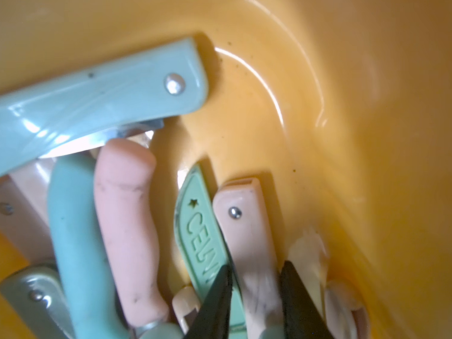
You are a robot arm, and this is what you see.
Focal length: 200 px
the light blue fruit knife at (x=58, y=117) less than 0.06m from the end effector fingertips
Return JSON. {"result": false}
